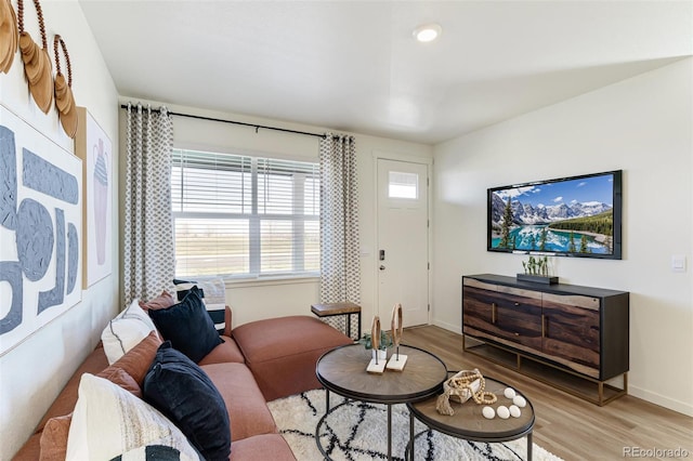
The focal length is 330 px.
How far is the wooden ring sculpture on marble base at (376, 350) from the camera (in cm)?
197.3
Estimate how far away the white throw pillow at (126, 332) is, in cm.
157.3
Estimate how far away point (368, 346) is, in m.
2.125
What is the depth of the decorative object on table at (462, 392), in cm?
171.7
